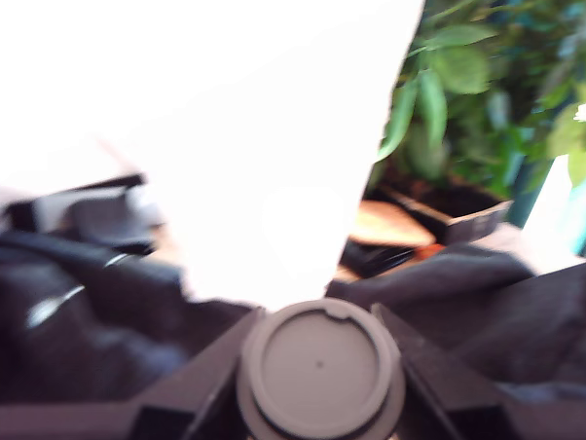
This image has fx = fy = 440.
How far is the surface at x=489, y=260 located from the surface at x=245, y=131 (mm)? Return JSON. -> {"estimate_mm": 224}
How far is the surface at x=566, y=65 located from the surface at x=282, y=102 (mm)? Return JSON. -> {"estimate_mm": 308}
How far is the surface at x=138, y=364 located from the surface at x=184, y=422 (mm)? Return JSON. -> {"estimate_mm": 213}
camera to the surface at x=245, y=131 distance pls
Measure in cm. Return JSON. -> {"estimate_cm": 28}
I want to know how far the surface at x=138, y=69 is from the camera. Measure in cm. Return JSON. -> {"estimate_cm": 25}
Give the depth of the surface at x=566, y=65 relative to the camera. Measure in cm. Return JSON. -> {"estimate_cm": 42}
